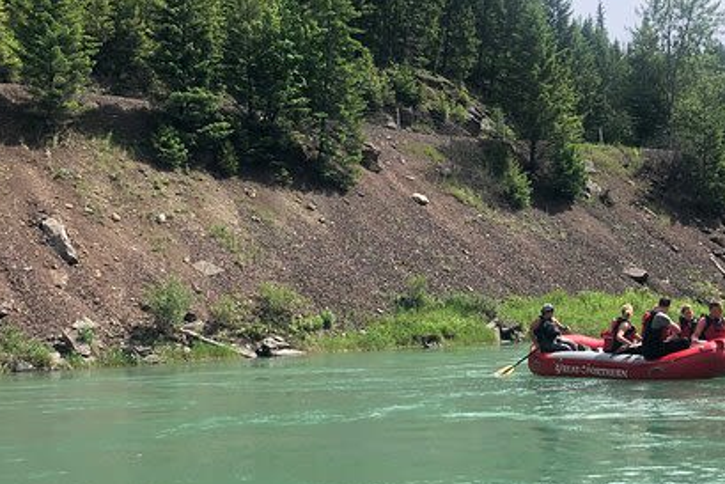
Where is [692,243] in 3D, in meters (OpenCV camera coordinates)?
(17.39, 0.09, 46.37)

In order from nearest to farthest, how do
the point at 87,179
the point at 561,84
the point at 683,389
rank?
the point at 683,389
the point at 87,179
the point at 561,84

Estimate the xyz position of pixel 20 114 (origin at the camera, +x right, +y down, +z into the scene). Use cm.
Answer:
(-1237, -462, 3329)

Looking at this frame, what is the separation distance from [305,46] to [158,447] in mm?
28322

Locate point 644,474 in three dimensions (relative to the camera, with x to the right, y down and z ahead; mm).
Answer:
(3271, 2694, 10201)

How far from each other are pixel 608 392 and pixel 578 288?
2162 centimetres

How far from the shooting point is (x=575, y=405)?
54.1ft

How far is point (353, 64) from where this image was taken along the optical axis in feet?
130

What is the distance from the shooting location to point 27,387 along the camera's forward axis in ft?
68.5

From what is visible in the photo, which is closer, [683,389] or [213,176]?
[683,389]

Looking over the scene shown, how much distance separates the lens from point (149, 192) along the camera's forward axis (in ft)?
109

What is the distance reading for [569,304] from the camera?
37265 millimetres

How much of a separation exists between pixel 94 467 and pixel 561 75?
136 feet

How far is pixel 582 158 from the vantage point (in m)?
49.6

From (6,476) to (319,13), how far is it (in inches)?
1257

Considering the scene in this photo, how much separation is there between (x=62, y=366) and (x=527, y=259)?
21754 millimetres

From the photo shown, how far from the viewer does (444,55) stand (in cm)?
6564

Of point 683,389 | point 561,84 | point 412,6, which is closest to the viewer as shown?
point 683,389

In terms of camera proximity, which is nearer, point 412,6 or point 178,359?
point 178,359

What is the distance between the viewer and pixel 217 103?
3702 cm

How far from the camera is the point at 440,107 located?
57.5 metres

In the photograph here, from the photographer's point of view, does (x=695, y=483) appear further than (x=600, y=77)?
No

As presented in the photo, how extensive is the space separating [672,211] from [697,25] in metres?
16.2
